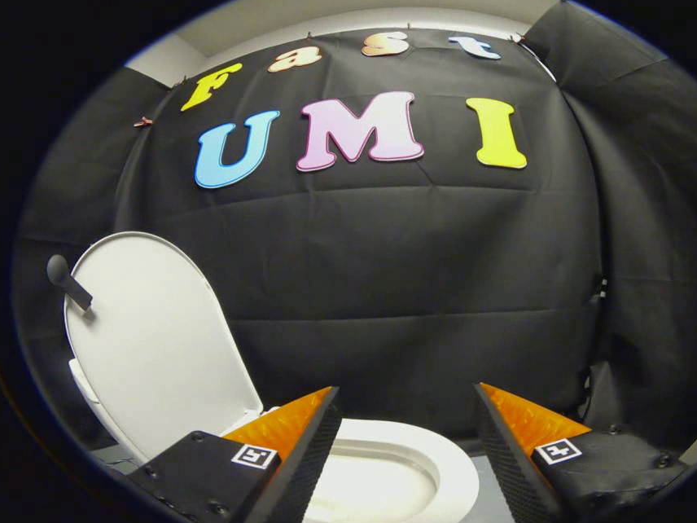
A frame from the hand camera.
Point [216, 147] has a depth from the camera of 78.8 centimeters.
Point [503, 368] has a depth from the camera of 61.0 centimeters.
Point [530, 294] has a depth from the camera of 60.5 centimeters.
Point [409, 227] has a depth from the camera of 66.8 centimeters.
Point [341, 313] has a depth from the camera of 68.8 centimeters.
Point [281, 394] has a depth from the camera of 70.8 centimeters.
Relative to the camera, point [229, 130] sits at a depth of 78.4 centimeters.
From point [281, 394] to point [530, 294] it is 81.2 centimeters.
